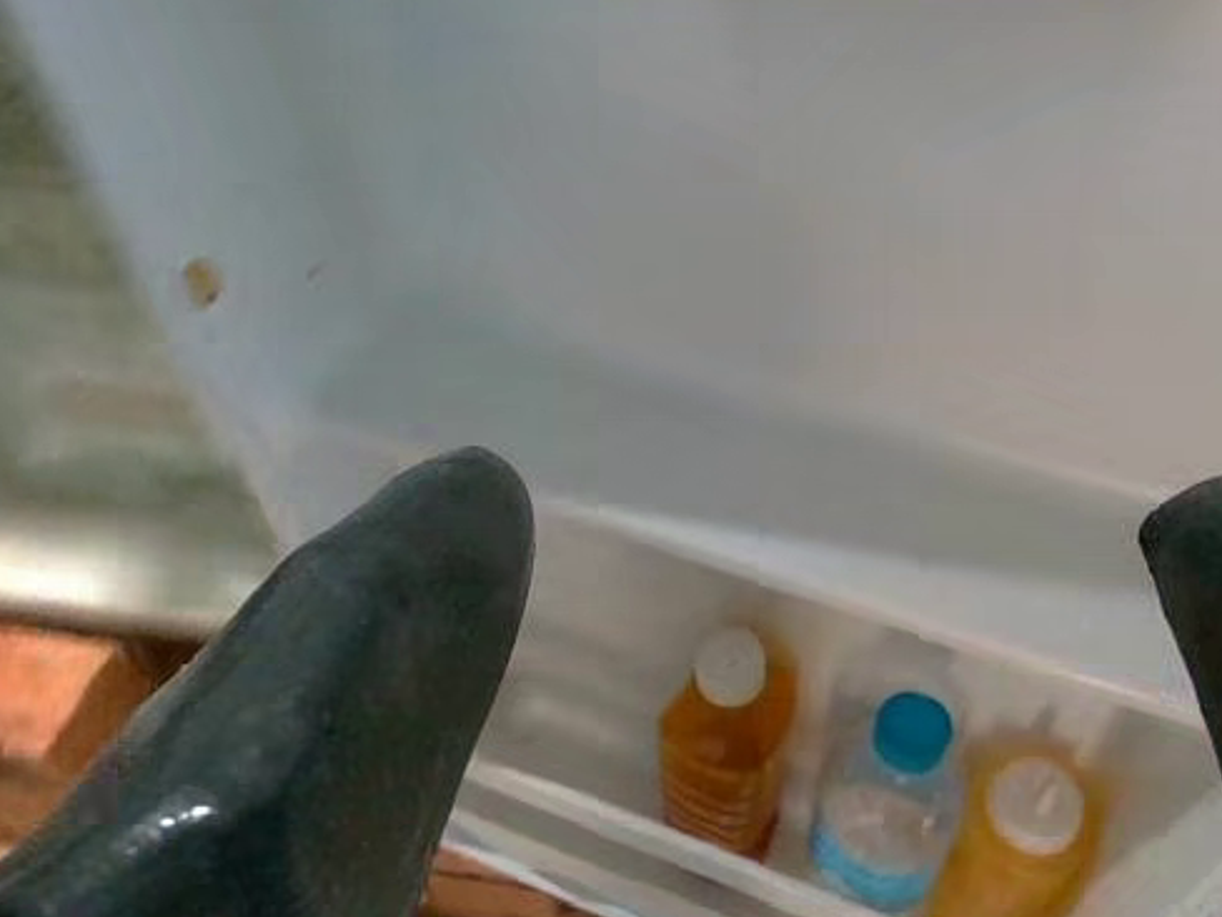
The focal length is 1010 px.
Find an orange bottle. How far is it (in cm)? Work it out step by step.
Position in the image: (722, 727)
Edges: (658, 729), (782, 748)
Size in pixels = sqrt((782 - 658)^2 + (748 - 729)^2) = 125 px
True size ≈ 5.8 cm
Distance from the camera = focal length * true size / size in pixels = 1010 * 5.8 / 125 = 46.9 cm
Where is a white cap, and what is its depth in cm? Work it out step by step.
Position in the image: (727, 665)
Edges: (729, 630), (729, 705)
Size in pixels = 705 - 630 = 75 px
True size ≈ 3.3 cm
Distance from the camera = focal length * true size / size in pixels = 1010 * 3.3 / 75 = 44.4 cm
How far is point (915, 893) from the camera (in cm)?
45.8
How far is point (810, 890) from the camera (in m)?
0.47
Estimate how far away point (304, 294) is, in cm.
33.3
